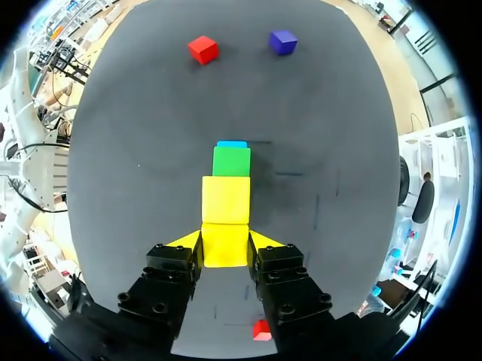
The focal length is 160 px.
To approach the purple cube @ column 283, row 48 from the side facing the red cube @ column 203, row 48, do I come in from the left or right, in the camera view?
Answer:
left
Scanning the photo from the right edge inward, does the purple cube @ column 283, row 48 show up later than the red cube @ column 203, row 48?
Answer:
no
